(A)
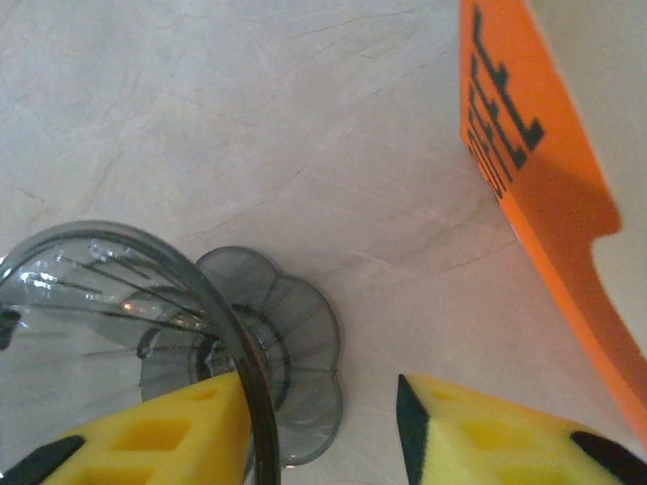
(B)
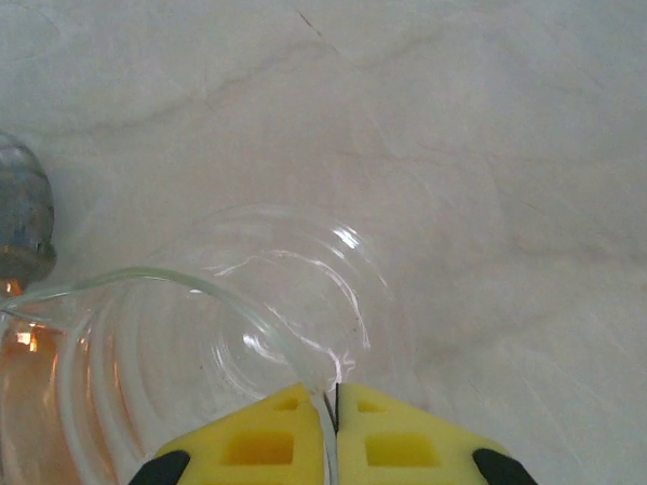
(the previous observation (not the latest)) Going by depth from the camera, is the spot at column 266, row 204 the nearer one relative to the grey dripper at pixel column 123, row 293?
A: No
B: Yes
A
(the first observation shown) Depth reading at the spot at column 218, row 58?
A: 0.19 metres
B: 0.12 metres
A
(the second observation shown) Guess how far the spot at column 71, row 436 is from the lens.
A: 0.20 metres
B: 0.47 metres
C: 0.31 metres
A
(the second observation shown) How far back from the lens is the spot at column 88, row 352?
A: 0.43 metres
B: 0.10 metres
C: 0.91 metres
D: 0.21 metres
D
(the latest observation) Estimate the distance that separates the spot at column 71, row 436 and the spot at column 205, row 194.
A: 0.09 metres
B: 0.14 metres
B
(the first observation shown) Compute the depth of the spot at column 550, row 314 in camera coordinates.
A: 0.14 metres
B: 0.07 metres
A
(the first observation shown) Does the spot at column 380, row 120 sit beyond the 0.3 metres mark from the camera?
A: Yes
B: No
B
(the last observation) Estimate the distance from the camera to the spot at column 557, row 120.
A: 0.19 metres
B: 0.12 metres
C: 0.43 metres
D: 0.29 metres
A
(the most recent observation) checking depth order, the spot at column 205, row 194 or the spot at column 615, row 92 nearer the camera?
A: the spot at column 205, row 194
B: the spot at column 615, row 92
B
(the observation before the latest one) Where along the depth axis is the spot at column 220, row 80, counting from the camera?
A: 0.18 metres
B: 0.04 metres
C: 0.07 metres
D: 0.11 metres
A
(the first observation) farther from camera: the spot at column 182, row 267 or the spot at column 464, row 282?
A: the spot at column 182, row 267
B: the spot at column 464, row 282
B
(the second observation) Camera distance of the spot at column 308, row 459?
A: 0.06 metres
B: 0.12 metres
A
